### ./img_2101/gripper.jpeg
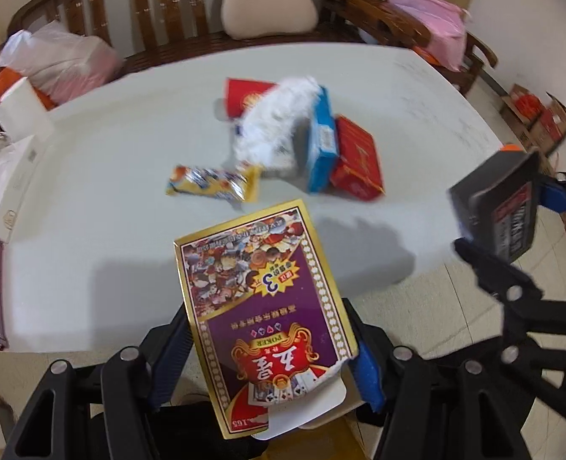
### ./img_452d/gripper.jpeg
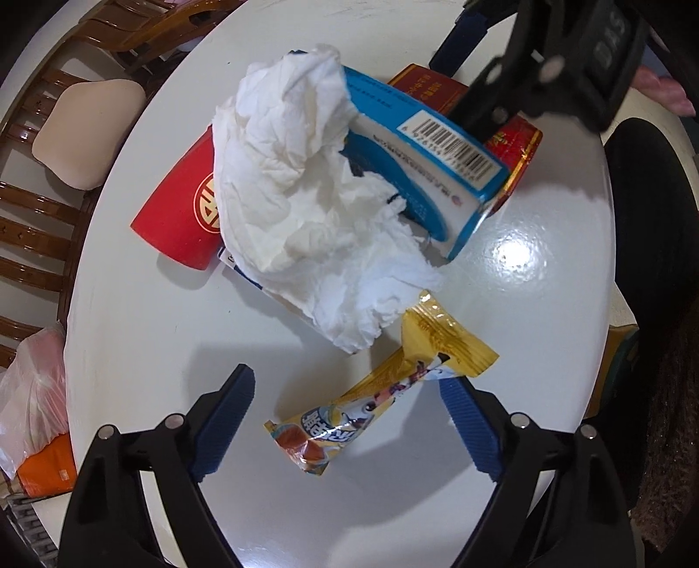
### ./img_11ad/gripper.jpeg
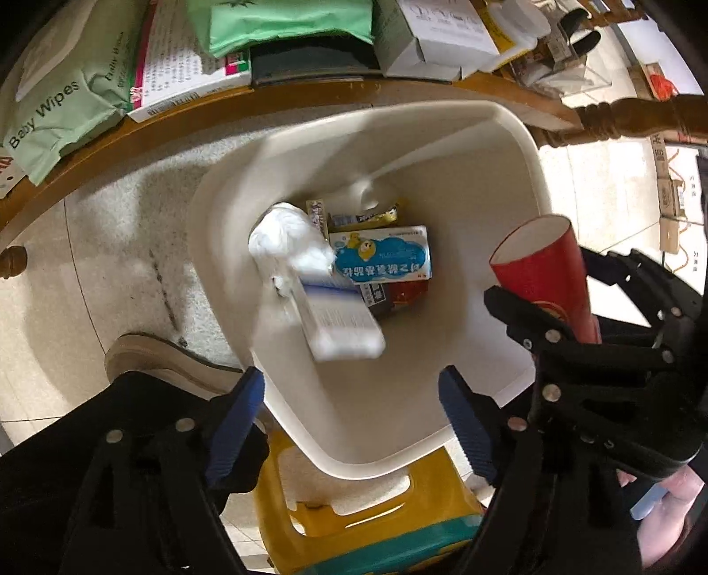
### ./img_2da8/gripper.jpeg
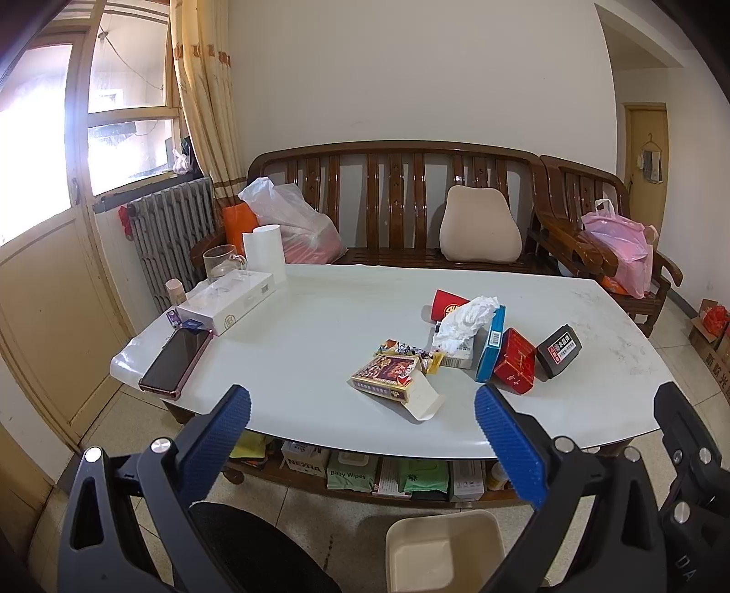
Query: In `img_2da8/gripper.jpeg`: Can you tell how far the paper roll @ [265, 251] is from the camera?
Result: It's about 57.7 cm away.
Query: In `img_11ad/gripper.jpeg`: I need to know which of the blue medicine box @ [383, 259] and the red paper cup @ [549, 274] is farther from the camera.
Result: The blue medicine box is deeper.
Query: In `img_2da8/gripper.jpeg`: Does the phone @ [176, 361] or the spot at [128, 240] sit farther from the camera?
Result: The spot at [128, 240], I'd say.
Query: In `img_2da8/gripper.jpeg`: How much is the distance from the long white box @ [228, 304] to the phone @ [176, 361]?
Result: The distance is about 14.7 cm.
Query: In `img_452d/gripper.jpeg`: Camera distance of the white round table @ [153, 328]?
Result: Around 14.6 cm.
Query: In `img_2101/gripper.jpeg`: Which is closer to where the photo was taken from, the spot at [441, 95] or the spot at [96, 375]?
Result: Should be the spot at [96, 375].
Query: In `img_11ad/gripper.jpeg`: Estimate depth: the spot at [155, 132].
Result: The camera is 12.7 cm from the spot at [155, 132].
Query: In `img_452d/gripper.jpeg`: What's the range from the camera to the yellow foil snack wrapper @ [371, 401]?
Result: 9.1 cm, roughly.
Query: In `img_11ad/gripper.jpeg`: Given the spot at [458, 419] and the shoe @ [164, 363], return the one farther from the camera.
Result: Looks like the shoe @ [164, 363].
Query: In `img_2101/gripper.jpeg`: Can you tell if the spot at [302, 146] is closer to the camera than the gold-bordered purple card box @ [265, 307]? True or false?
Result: False
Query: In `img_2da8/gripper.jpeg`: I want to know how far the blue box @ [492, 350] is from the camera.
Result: About 30.8 cm.
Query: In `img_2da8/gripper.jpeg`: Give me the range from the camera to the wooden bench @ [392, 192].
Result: Maybe 135.1 cm.
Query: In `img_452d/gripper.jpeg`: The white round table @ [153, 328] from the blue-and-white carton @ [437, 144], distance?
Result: 18.8 cm
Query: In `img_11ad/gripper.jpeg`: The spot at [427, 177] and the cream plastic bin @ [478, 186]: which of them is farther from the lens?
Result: the spot at [427, 177]
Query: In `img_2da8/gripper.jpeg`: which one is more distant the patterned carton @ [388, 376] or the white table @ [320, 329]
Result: The white table is farther.
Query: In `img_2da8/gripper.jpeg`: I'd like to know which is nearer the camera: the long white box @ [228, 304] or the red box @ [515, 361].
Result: The red box is nearer the lens.
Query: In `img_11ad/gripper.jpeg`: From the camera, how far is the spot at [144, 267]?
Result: The spot at [144, 267] sits about 28.3 cm away.
